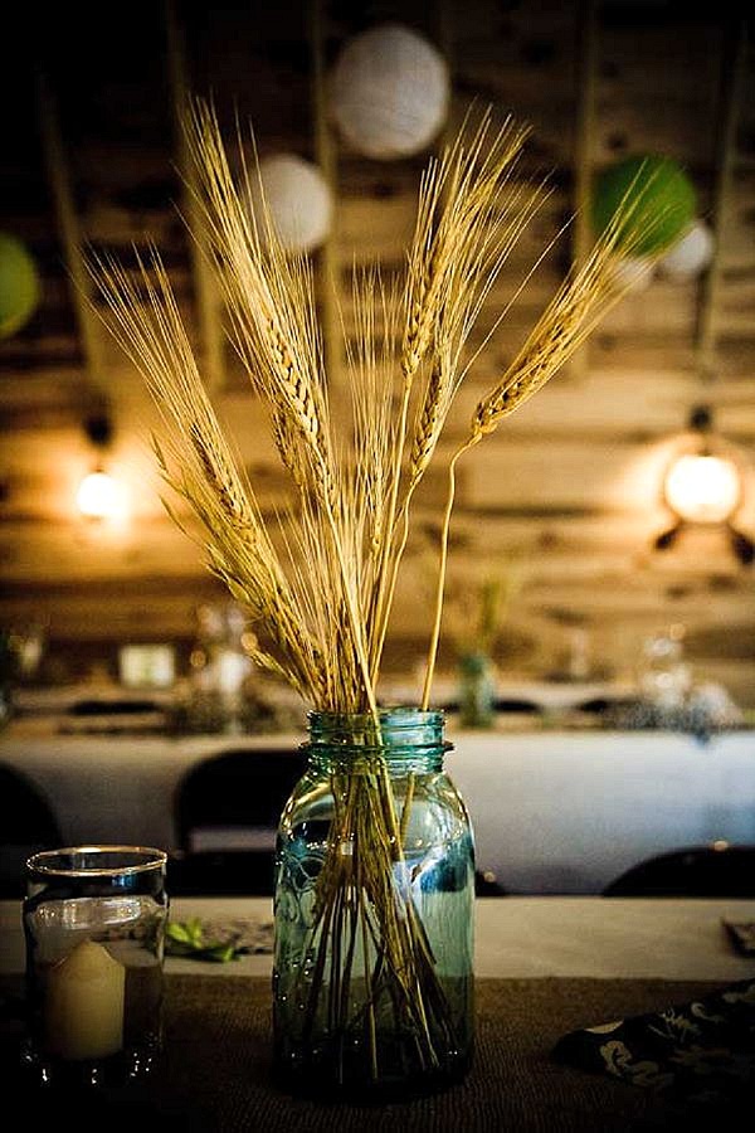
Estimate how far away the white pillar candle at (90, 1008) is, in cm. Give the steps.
Edges: (84, 942), (84, 1060)
Physical span: about 7.2 cm
Span in pixels = 1060 - 942 = 118 px
Focal length: about 1350 px
Depth = focal length * physical span / span in pixels = 1350 * 7.2 / 118 = 82.4 cm
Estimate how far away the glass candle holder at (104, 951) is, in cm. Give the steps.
Edges: (95, 847), (95, 1087)
Physical span: about 15.0 cm
Span in pixels = 1087 - 847 = 240 px
Depth = focal length * physical span / span in pixels = 1350 * 15.0 / 240 = 84.4 cm
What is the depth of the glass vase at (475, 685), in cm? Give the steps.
Edges: (477, 652), (477, 728)
Physical span: about 18.2 cm
Span in pixels = 728 - 652 = 76 px
Depth = focal length * physical span / span in pixels = 1350 * 18.2 / 76 = 323.3 cm
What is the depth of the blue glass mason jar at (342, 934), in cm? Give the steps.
Edges: (384, 711), (381, 1097)
Physical span: about 23.4 cm
Span in pixels = sqrt((384 - 381)^2 + (1097 - 711)^2) = 386 px
Depth = focal length * physical span / span in pixels = 1350 * 23.4 / 386 = 81.8 cm
